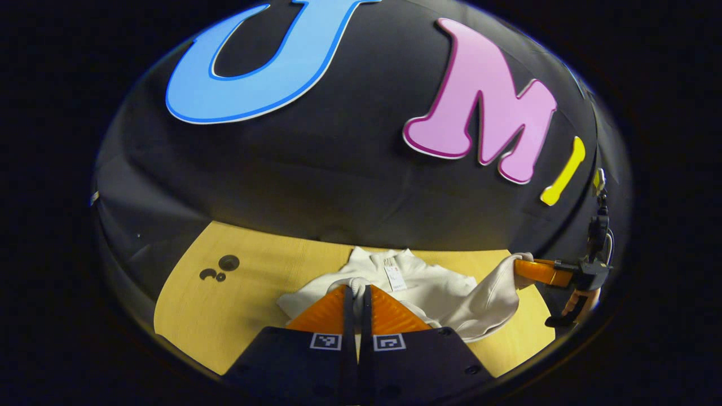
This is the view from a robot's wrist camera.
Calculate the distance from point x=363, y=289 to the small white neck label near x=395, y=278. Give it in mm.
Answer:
~333mm
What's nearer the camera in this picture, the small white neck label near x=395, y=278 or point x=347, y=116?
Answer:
Point x=347, y=116
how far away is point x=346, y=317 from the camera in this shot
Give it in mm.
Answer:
~84mm
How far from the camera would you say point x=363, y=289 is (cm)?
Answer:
~12.3cm
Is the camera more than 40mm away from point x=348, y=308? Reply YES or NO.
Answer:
YES
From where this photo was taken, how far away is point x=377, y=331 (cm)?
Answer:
~7.0cm
